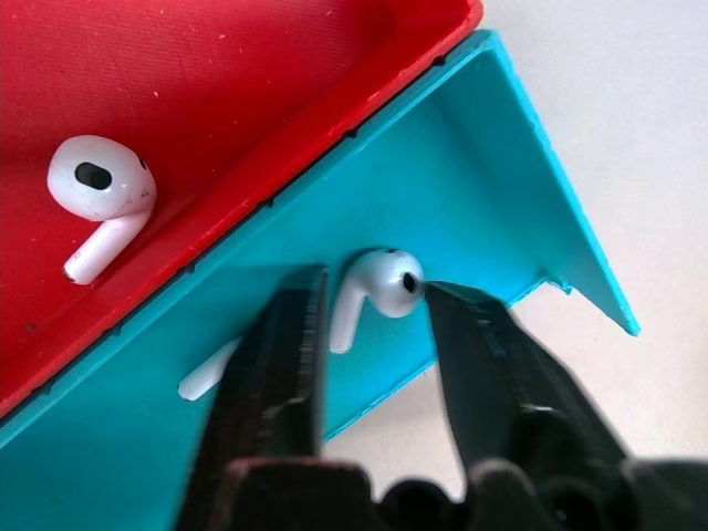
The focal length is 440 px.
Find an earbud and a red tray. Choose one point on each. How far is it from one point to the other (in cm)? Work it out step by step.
Earbud: at (100, 179), depth ≈ 8.0 cm
Red tray: at (229, 93), depth ≈ 9.1 cm
Gap in the image plane ≈ 2.9 cm
Depth gap = 9.1 - 8.0 = 1.1 cm
Distance = √(gap in the image plane² + depth gap²) = √(2.9² + 1.1²) = 3.1 cm
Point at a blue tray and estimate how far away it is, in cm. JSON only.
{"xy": [450, 177], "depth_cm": 10.3}
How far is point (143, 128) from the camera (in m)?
0.090
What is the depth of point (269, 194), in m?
0.073
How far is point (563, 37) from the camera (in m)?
0.099
